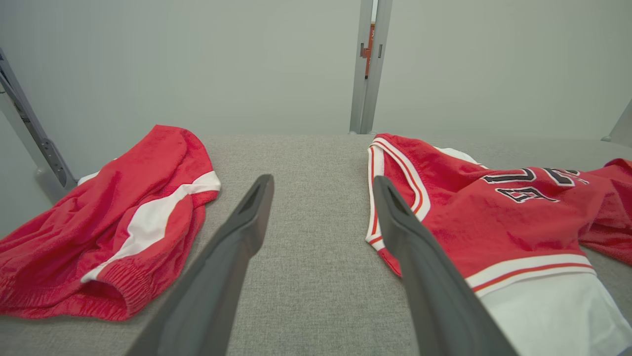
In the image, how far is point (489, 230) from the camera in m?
0.229

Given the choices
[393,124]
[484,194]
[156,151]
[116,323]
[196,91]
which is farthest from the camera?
[393,124]

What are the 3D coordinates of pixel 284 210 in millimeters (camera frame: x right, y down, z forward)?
(-34, 44, 268)

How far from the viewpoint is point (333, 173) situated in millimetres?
328

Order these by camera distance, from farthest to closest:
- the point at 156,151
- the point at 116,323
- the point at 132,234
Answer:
1. the point at 156,151
2. the point at 132,234
3. the point at 116,323

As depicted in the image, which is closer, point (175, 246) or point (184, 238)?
point (175, 246)

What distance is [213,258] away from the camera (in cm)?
6.6

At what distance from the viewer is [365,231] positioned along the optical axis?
244mm

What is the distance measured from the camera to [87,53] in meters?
0.609

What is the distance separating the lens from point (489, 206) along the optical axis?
239 millimetres

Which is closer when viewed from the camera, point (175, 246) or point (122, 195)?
point (175, 246)

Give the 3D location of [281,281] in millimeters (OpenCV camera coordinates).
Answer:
(-28, 93, 201)

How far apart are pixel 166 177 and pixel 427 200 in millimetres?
298

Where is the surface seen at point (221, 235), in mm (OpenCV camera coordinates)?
(-28, 19, 73)

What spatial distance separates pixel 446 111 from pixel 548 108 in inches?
14.42

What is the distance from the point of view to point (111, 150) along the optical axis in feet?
2.488

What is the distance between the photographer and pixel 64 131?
0.714 m

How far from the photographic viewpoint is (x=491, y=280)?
0.615ft

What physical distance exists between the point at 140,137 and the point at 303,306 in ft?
2.626

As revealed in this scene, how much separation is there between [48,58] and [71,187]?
42.3 centimetres

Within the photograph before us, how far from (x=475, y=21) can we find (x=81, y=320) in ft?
3.025

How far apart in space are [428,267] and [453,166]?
257mm

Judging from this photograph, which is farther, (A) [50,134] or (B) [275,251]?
(A) [50,134]
